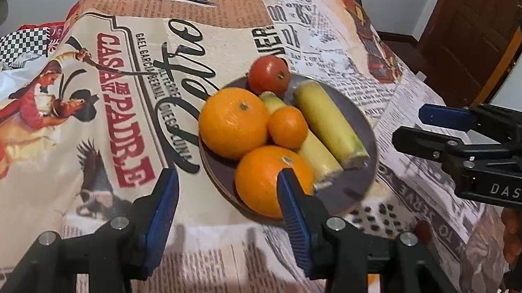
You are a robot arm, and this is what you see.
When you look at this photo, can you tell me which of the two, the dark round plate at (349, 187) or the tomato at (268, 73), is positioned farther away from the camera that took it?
From the camera's viewpoint, the farther of the dark round plate at (349, 187) and the tomato at (268, 73) is the tomato.
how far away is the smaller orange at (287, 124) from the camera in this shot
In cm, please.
The range from the camera to the smaller orange at (287, 124) is 20.6 centimetres.
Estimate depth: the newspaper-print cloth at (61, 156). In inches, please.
The newspaper-print cloth at (61, 156) has a depth from the camera of 8.0 inches.
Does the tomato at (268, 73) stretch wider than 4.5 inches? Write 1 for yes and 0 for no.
0
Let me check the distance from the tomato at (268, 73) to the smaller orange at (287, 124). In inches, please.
The 3D distance between the tomato at (268, 73) and the smaller orange at (287, 124) comes to 3.2 inches.
